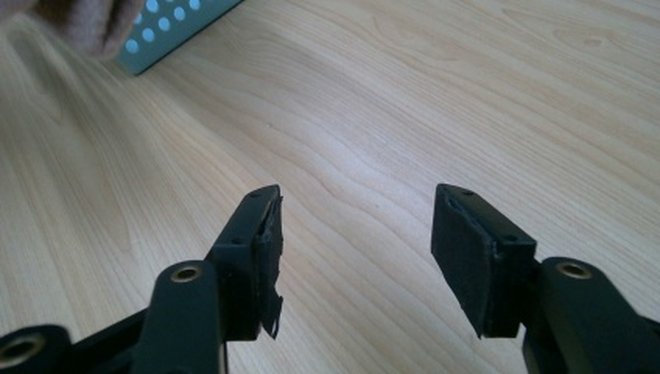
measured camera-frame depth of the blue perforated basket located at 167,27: 263 millimetres
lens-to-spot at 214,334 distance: 51 millimetres
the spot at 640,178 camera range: 169 millimetres
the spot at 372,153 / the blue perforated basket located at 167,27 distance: 196 millimetres
